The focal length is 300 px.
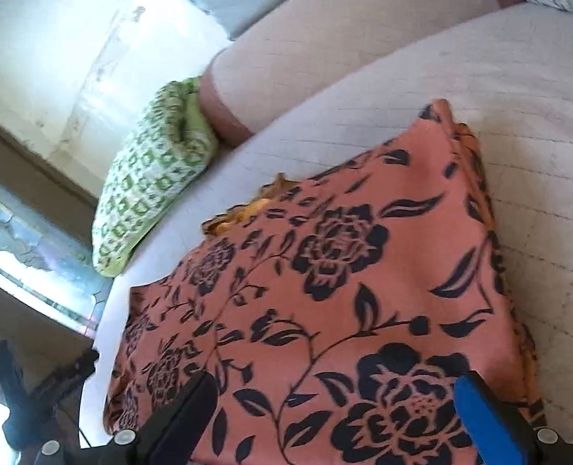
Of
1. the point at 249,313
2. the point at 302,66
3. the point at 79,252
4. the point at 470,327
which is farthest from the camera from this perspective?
the point at 79,252

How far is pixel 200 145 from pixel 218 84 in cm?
16.2

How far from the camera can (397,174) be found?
8.68 inches

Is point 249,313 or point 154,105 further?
point 154,105

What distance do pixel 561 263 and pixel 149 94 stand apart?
120.5 cm

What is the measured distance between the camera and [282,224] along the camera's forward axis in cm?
28.7

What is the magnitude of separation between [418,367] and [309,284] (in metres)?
0.104

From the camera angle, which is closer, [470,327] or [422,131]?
[470,327]

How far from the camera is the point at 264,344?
205 millimetres

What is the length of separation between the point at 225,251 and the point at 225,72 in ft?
1.765

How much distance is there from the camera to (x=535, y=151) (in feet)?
0.584

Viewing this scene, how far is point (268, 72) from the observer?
627 mm

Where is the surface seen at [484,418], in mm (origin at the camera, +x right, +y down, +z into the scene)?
(63, 59, 70)

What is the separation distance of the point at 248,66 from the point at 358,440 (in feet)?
2.384

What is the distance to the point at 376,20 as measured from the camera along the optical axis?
517mm

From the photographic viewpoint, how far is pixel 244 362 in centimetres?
20.5

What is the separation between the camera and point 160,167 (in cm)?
68.2

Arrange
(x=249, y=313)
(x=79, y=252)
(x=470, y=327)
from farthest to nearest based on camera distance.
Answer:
1. (x=79, y=252)
2. (x=249, y=313)
3. (x=470, y=327)

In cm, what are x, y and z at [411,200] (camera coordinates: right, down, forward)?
(8.3, -2.3, 19.4)

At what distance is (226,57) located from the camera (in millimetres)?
665

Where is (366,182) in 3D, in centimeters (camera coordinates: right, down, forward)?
(6.3, -4.2, 24.2)

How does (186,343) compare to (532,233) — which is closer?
(532,233)

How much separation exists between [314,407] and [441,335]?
0.081m
